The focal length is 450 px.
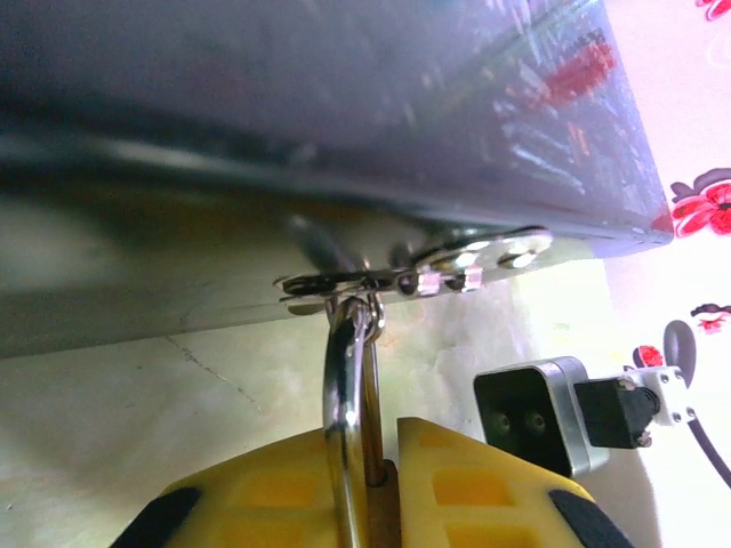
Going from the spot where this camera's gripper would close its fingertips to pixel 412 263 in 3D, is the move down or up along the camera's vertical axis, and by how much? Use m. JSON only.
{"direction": "up", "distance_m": 0.032}

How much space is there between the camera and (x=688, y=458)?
0.547 metres

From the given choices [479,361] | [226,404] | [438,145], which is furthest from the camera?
[479,361]

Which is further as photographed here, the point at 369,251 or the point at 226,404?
the point at 226,404

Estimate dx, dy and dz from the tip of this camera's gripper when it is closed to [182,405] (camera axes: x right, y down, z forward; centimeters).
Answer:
(-4.8, 0.4, 1.9)

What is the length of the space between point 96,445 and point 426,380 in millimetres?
137

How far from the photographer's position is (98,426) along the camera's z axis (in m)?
0.098

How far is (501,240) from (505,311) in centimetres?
22.7

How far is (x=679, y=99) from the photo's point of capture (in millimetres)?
581

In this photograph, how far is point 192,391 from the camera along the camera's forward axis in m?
0.117

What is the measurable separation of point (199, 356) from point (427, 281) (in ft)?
0.239

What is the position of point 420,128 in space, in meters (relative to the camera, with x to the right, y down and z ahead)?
(0.008, -0.020, 0.061)

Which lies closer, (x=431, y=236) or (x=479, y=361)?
(x=431, y=236)

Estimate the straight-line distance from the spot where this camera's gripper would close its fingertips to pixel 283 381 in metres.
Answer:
0.052

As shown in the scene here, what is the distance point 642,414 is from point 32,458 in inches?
6.72

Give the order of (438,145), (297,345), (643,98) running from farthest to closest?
(643,98)
(297,345)
(438,145)

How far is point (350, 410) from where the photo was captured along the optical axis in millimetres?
62

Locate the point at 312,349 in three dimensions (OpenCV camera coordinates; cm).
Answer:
(-1.8, 2.6, 15.2)

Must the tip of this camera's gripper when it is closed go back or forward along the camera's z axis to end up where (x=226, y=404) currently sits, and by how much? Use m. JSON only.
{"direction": "forward", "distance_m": 0.028}

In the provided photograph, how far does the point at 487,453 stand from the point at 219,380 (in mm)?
78

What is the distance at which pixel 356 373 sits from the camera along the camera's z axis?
0.211ft

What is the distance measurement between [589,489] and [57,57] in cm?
18.7

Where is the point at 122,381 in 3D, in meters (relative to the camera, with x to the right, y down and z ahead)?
(-0.057, 0.025, 0.104)

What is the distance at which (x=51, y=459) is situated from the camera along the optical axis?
9.1cm

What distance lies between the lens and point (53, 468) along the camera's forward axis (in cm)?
9.1

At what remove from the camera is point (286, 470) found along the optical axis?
0.071 m
